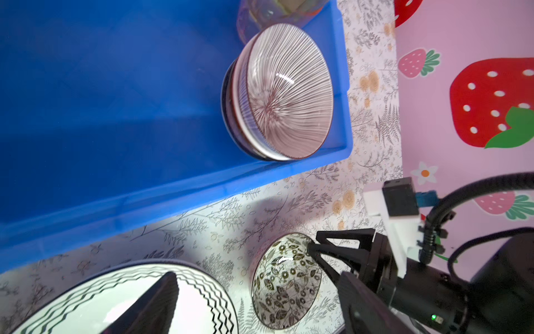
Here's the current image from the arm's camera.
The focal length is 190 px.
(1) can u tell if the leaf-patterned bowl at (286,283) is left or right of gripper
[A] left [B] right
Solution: [B]
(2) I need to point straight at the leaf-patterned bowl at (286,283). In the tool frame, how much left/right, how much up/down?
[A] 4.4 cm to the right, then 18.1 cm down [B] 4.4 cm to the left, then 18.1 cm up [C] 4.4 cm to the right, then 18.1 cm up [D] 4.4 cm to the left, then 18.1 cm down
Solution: [A]
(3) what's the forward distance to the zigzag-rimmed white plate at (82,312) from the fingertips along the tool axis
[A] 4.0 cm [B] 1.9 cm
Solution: [A]
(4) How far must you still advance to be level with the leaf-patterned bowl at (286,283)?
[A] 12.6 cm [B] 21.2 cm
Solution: [A]
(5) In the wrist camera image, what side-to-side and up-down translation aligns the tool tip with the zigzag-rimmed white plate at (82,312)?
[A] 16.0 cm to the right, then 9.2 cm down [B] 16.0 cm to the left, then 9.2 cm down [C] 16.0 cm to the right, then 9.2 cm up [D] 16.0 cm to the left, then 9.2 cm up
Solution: [B]
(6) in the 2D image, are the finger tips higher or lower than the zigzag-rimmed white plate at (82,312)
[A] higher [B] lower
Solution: [A]
